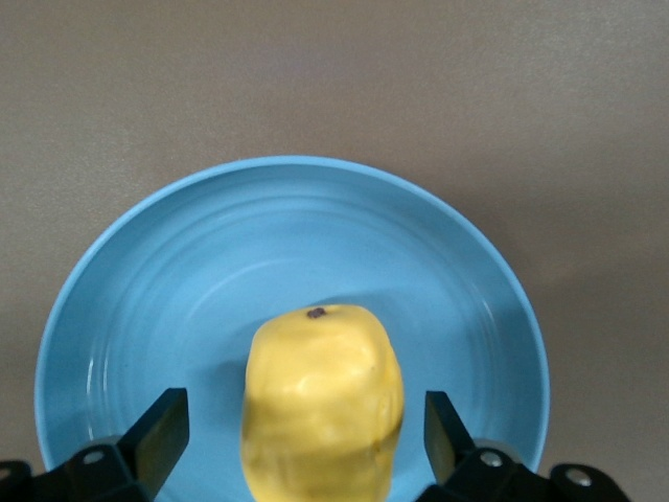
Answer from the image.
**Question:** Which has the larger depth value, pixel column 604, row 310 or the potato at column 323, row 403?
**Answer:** pixel column 604, row 310

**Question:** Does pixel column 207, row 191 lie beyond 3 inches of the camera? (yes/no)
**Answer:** Yes.

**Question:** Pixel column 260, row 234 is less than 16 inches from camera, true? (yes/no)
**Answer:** Yes.

